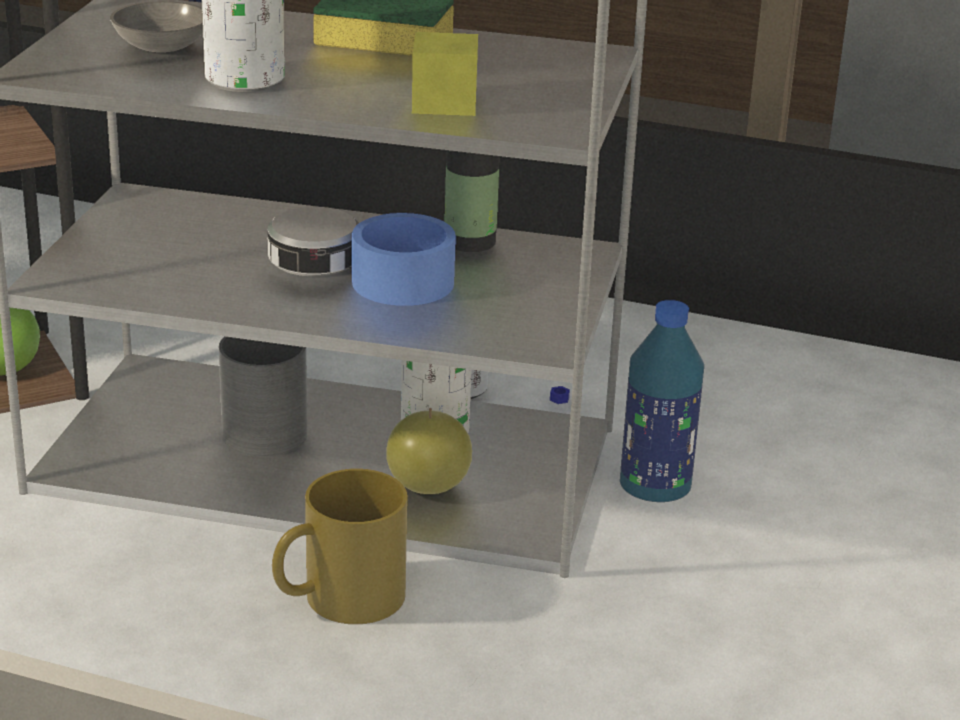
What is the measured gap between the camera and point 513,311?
1588mm

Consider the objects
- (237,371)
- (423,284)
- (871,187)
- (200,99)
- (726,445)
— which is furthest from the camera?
(871,187)

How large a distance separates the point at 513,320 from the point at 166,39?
384mm

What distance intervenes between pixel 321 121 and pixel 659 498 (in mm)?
511

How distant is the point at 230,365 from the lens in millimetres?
1694

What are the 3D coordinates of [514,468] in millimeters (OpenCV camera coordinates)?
(33, 104, 1727)

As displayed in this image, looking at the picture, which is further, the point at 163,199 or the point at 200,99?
the point at 163,199

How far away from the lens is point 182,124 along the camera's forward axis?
7.370 ft

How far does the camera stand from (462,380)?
1.73 meters

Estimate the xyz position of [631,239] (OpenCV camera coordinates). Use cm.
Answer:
(17.7, -14.1, 211.2)

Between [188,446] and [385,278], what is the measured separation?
299mm

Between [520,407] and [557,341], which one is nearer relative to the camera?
[557,341]

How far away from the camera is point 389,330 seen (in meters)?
1.55

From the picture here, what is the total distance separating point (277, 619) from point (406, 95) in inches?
17.88

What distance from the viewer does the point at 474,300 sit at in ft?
5.26

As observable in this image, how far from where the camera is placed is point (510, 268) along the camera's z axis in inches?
65.53

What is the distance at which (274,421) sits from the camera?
1.71 m
